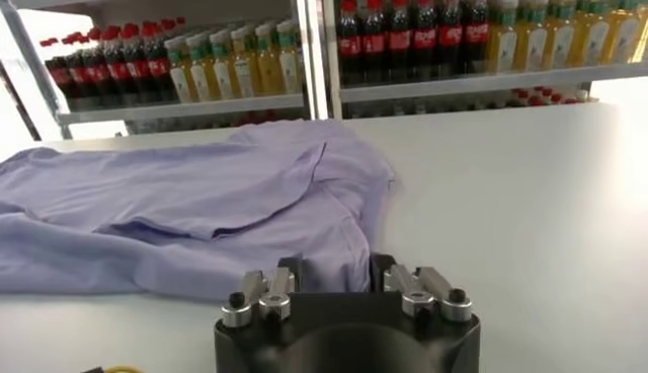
pixel (x=565, y=209) depth value = 280 millimetres
farther from camera (pixel (x=165, y=322) vs pixel (x=18, y=131)) = pixel (x=18, y=131)
pixel (x=149, y=170) range from camera = 427 millimetres
straight-line distance pixel (x=266, y=177) to pixel (x=18, y=131) = 2446 millimetres
